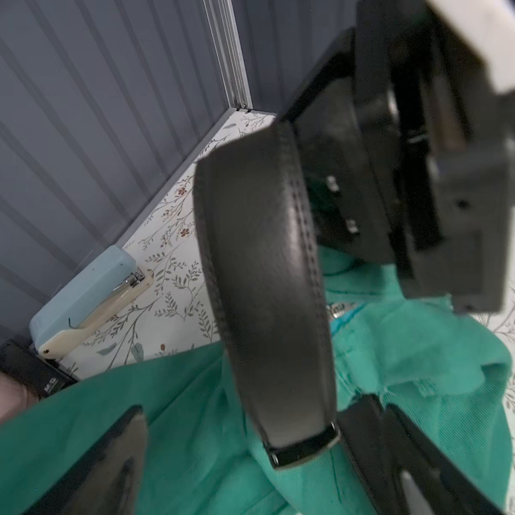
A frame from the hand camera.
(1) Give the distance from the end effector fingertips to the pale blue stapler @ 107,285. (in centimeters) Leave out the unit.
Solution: 33.0
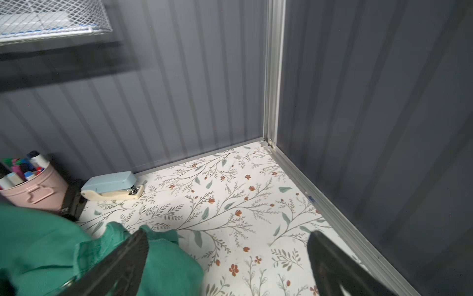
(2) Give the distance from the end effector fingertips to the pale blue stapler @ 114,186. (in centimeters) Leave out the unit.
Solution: 43.6
